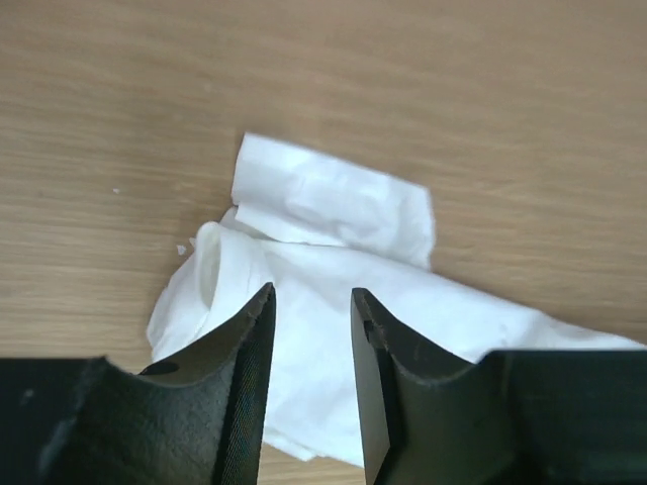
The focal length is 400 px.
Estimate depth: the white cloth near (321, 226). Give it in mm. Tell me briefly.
317 mm.
